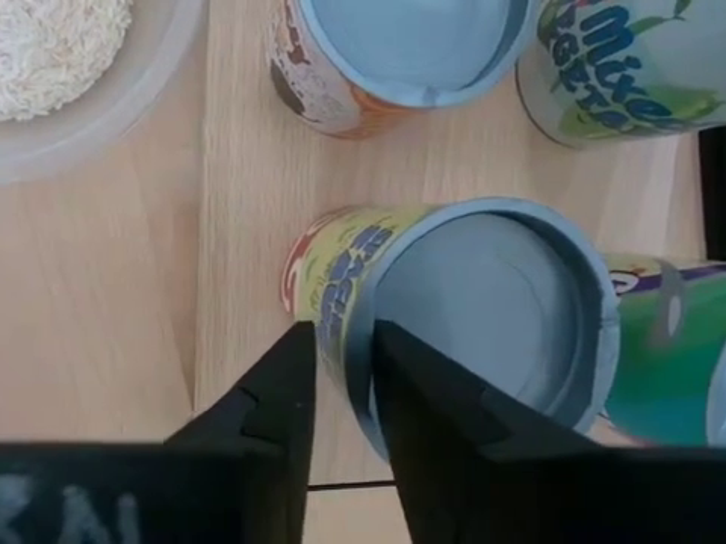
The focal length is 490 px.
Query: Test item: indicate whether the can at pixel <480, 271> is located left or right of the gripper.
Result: right
